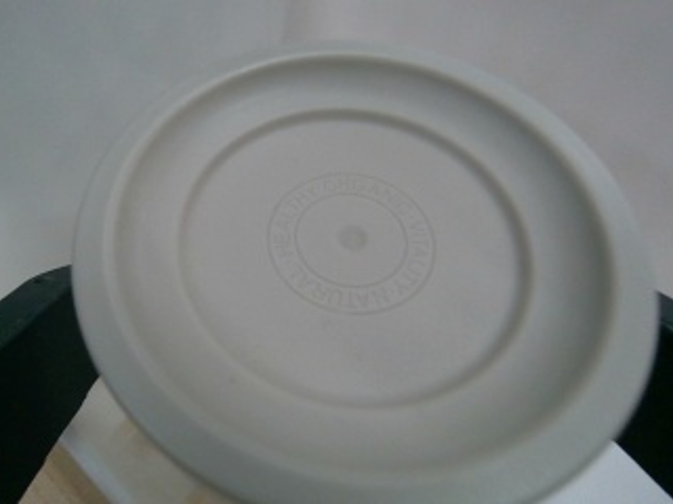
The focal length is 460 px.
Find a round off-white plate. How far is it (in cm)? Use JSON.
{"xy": [364, 284], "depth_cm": 6.6}
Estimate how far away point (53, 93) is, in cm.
11.5
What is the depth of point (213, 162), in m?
0.076
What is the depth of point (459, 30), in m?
0.129
